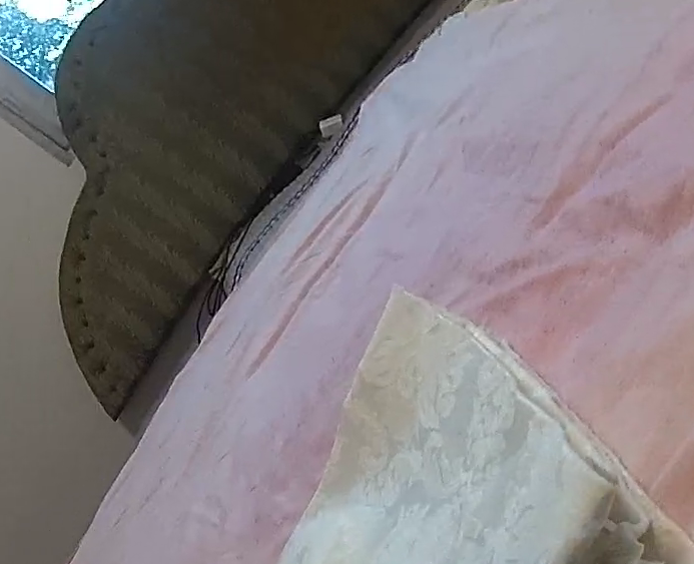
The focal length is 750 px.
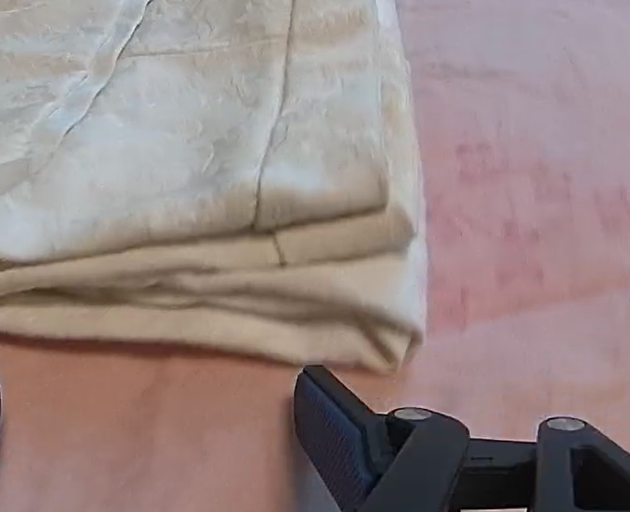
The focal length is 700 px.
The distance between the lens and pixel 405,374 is 6.4 in.
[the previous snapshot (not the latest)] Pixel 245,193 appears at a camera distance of 60.5 in.
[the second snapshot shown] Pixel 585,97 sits 10.7 in from the camera.
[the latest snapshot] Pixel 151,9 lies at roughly 10.0 in from the camera.
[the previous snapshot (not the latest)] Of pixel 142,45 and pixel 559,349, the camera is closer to pixel 559,349.
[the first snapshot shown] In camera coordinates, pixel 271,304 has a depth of 24.8 in.
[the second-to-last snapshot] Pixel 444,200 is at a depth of 16.3 in.
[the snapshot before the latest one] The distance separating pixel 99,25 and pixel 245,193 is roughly 19.0 in.
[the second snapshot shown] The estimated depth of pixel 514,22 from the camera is 12.8 in.
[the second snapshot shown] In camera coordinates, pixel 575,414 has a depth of 6.0 in.
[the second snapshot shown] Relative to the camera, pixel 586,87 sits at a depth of 11.0 in.
